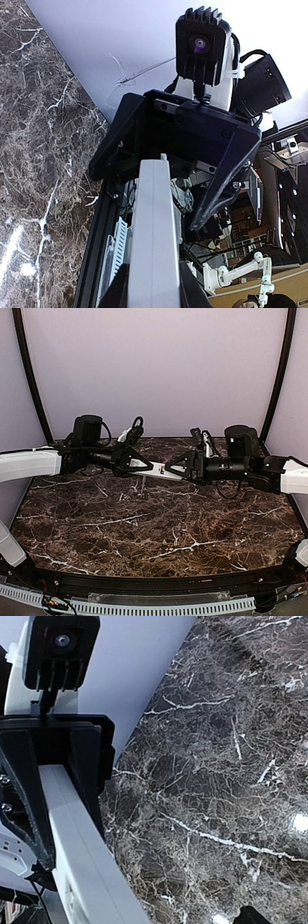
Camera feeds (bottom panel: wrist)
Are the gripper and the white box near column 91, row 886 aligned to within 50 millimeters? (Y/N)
Y
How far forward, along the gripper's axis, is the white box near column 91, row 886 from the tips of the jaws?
Looks like 0.6 centimeters.
